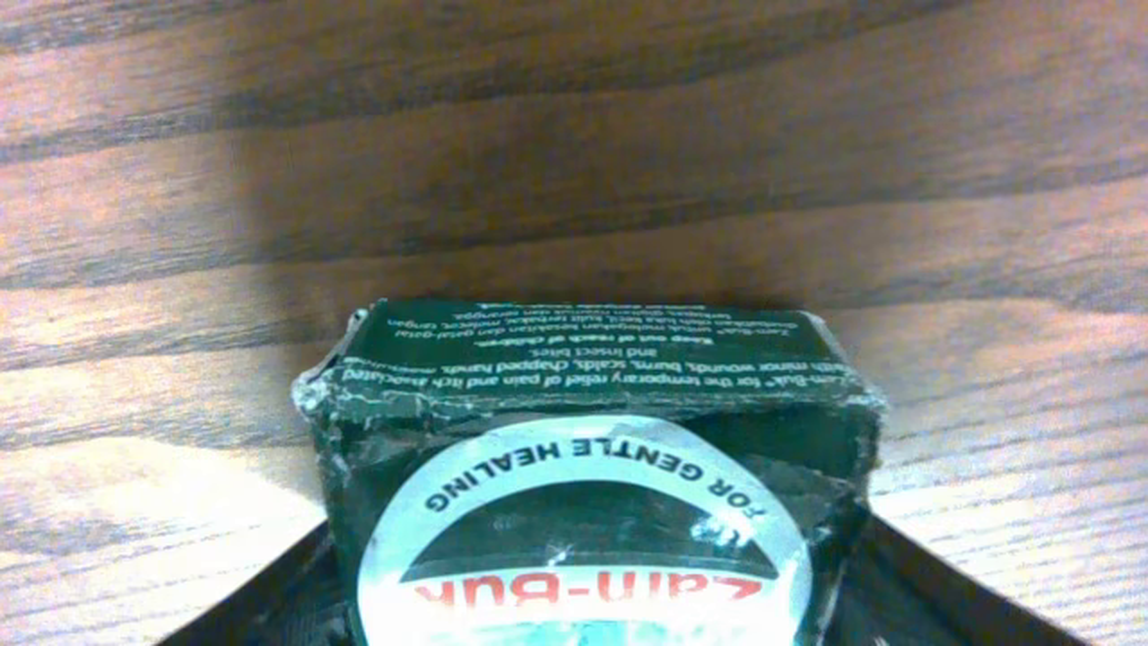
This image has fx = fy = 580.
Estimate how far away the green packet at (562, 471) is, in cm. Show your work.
Physical size ≈ 6.0 cm
Edge pixels: (321, 471), (866, 473)
Size in pixels = √((866 − 321)² + (473 − 471)²) = 545 px
Depth = focal length × physical size ÷ size in pixels = 580 × 6.0 ÷ 545 = 6.4 cm
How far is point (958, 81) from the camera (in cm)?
7.2
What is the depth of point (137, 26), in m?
0.069
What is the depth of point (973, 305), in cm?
8.4
